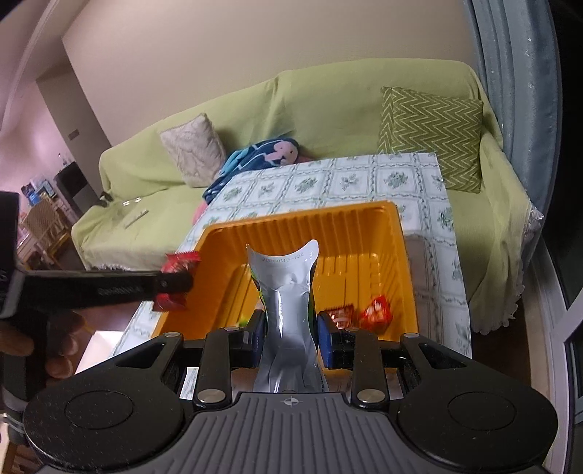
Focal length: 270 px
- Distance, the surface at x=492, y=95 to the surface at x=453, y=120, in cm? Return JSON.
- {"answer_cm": 28.3}
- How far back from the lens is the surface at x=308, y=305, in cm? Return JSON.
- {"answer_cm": 13.4}
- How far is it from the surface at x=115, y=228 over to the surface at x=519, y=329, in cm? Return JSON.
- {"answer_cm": 247.8}
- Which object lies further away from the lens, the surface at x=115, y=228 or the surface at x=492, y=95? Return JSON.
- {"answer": "surface at x=115, y=228"}
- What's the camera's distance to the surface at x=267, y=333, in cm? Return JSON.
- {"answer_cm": 12.7}
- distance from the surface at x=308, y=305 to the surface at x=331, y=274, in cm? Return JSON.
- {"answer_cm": 22.2}
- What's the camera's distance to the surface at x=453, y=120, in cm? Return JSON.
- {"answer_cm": 78.7}
